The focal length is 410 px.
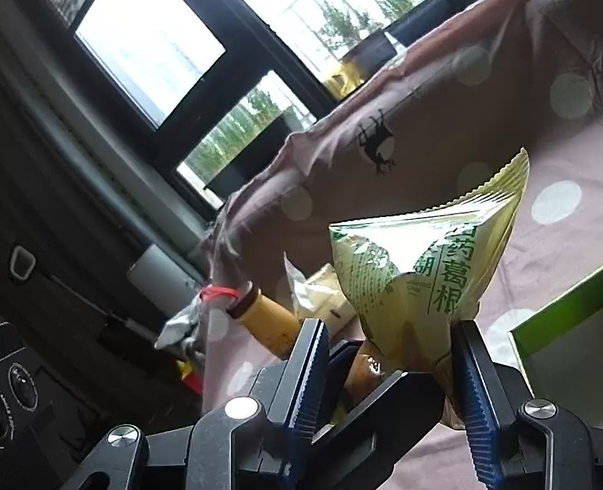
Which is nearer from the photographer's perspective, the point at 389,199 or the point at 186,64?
the point at 389,199

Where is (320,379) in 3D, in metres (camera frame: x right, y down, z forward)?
(0.004, 0.034, 0.102)

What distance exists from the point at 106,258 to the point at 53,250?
0.332 meters

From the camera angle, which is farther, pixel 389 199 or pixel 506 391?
pixel 389 199

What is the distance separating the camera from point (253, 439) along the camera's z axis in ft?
0.251

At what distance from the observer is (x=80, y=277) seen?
64.36 inches

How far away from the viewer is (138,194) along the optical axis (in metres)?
1.503

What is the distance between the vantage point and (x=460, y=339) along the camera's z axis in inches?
3.87

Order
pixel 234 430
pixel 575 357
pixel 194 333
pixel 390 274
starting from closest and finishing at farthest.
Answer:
1. pixel 234 430
2. pixel 390 274
3. pixel 575 357
4. pixel 194 333

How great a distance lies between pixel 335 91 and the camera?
132.5 centimetres

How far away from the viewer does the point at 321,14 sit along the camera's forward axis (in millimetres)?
1238

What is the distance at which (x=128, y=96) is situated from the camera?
1.437 m

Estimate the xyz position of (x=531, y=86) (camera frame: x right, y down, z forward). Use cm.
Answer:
(32.9, -23.4, 50.0)

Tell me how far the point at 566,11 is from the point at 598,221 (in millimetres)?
343

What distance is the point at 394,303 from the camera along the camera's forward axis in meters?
0.108

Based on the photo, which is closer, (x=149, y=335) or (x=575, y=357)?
(x=575, y=357)

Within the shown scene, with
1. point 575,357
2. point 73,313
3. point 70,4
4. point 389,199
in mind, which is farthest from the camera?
point 73,313

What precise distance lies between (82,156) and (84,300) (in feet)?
1.772

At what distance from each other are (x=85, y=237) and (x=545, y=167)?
5.325 feet

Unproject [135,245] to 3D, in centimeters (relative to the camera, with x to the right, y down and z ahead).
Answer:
(-64.7, 0.9, 149.9)

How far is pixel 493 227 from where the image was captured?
0.364 ft

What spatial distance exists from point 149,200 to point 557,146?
4.609ft

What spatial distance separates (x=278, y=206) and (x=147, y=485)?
0.730 metres
